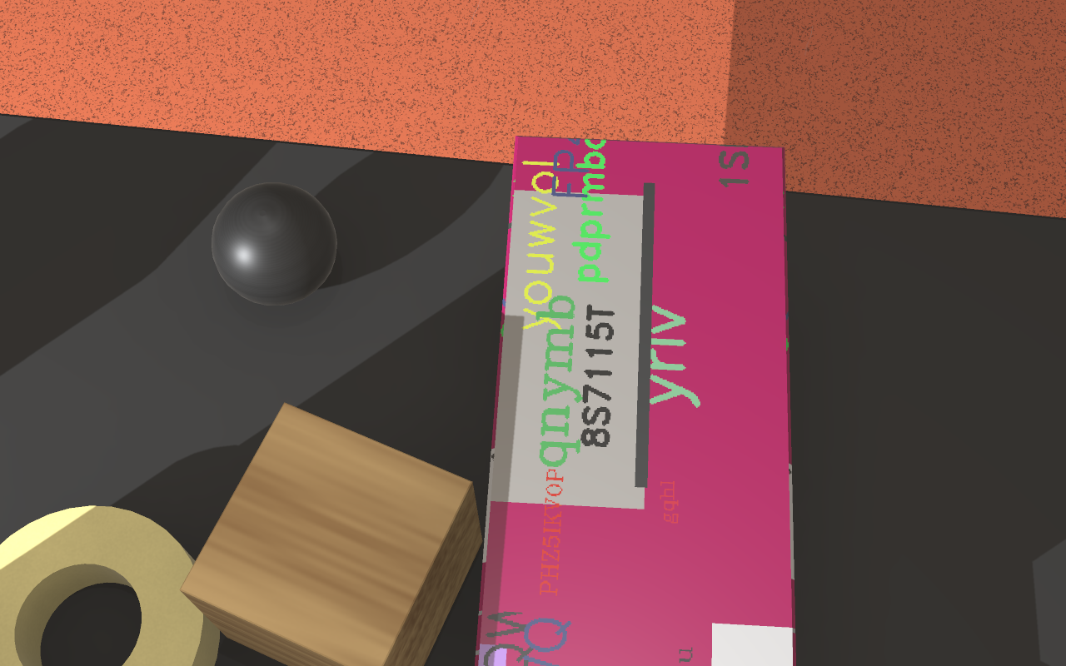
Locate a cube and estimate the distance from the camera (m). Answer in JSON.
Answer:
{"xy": [336, 549], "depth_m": 0.316}

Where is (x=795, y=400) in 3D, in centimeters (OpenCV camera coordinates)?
(7.5, 1.9, 38.5)

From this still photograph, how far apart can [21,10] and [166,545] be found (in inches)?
50.16

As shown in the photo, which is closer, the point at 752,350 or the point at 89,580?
the point at 752,350

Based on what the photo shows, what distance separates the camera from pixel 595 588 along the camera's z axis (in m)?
0.287

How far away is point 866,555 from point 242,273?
187 millimetres

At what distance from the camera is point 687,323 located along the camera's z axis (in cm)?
31.3

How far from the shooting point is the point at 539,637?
28.3 centimetres

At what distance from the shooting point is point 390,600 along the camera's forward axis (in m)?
0.311

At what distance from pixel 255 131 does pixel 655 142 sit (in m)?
1.121

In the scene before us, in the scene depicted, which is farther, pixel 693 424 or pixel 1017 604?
pixel 1017 604

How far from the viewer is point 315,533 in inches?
12.51

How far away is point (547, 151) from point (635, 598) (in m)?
0.113

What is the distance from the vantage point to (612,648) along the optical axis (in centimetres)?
28.2

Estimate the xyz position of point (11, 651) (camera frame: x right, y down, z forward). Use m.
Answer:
(-0.131, 0.080, 0.339)

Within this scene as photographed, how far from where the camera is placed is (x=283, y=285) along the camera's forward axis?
377 millimetres

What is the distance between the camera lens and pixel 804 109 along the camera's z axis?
1399mm

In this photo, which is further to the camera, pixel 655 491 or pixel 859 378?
pixel 859 378
